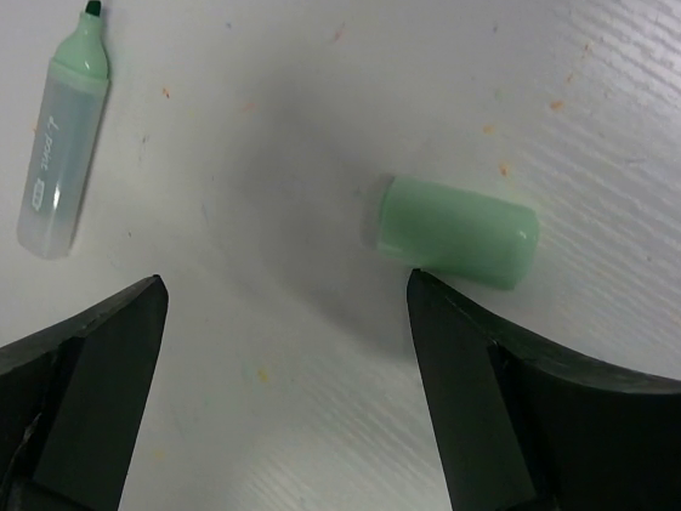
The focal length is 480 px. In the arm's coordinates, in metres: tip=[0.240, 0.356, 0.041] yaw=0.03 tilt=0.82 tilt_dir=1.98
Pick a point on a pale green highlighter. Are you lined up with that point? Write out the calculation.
Pale green highlighter: pixel (78, 71)
Spot straight below the gripper: (307, 272)
Gap right in the image ≈ -0.083 m
Gap up in the image ≈ 0.072 m
Image right, in the arm's axes = (cos(yaw), sin(yaw)) = (cos(0.03), sin(0.03)) = (1.000, 0.030)
Image up, in the arm's axes = (-sin(yaw), cos(yaw)) = (-0.030, 1.000)
Move = gap right × image right + gap up × image up = -0.083 × (1.000, 0.030) + 0.072 × (-0.030, 1.000) = (-0.085, 0.070) m
Goal = tip + move = (0.240, 0.356) + (-0.085, 0.070) = (0.155, 0.426) m
Distance to move = √((-0.085)² + 0.070²) = 0.110 m
Lined up (within 0.02 m)? 0.110 ≥ 0.02, so no
